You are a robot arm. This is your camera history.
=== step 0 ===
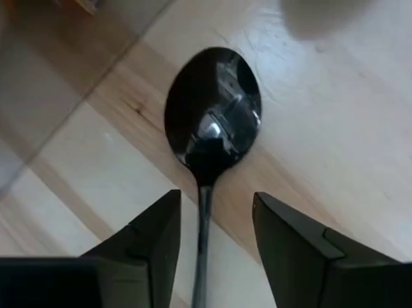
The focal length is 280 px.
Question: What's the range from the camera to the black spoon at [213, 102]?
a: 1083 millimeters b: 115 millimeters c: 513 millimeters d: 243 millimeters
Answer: b

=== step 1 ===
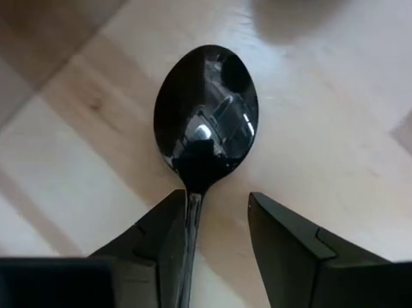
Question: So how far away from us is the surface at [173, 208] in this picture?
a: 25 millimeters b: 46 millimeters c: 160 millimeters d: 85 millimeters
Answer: d

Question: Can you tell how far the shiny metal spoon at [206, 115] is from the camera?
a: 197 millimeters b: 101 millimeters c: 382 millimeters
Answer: b

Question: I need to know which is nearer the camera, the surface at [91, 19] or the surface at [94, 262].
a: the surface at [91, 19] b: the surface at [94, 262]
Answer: b

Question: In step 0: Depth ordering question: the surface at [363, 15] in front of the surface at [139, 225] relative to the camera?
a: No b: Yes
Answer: a

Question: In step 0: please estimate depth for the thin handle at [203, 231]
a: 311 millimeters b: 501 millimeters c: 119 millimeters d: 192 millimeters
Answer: c

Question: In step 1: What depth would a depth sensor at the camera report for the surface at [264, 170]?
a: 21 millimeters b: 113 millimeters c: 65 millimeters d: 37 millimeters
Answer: b

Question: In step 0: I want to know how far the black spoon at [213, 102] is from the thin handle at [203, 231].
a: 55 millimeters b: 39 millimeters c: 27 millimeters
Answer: a

